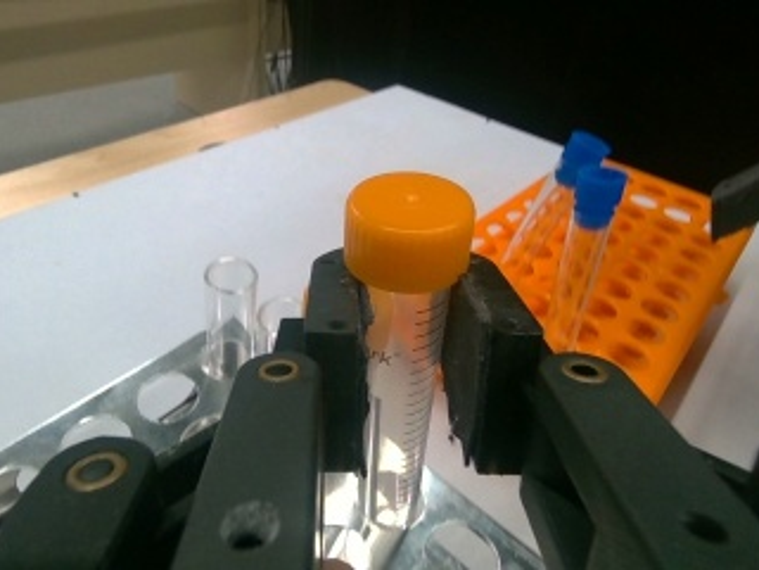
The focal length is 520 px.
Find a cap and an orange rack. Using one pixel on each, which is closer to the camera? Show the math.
Cap: at (603, 181), depth ≈ 17.3 cm
Orange rack: at (665, 267), depth ≈ 28.1 cm
Comparison: 17.3 < 28.1
Closer: cap
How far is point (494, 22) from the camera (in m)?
1.12
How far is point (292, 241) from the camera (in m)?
0.35
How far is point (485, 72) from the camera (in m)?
1.18
